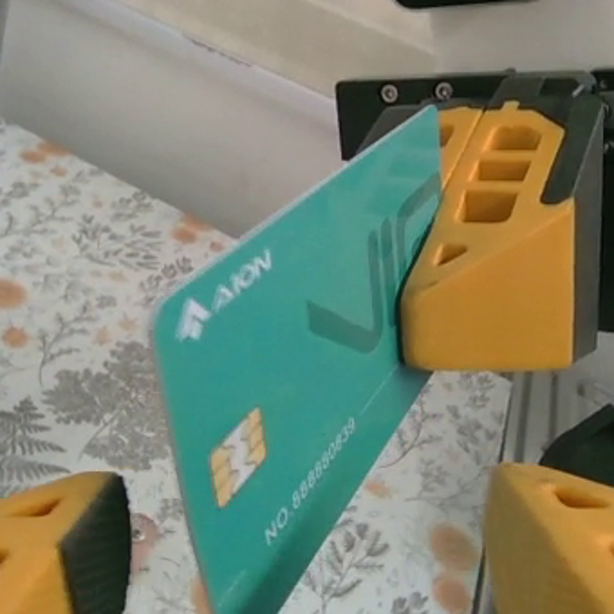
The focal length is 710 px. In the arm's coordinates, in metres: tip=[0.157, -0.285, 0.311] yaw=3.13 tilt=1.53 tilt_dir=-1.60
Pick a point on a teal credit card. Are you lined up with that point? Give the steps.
Teal credit card: at (288, 387)
Where the gripper would land if it went straight down: (304, 503)
Error right in the picture: about -0.007 m
Error up in the picture: about 0.005 m
Picture right, in the arm's axes = (cos(yaw), sin(yaw)) = (cos(3.13), sin(3.13)) = (-1.000, 0.012)
Picture up, in the arm's axes = (-sin(yaw), cos(yaw)) = (-0.012, -1.000)
Move = error right * picture right + error up * picture up = -0.007 * (-1.000, 0.012) + 0.005 * (-0.012, -1.000) = (0.007, -0.005) m
New position = tip + move = (0.157, -0.285) + (0.007, -0.005) = (0.164, -0.290) m
Distance to move = sqrt(0.007^2 + (-0.005)^2) = 0.009 m
Lined up (within 0.02 m)? 0.009 < 0.02, so yes
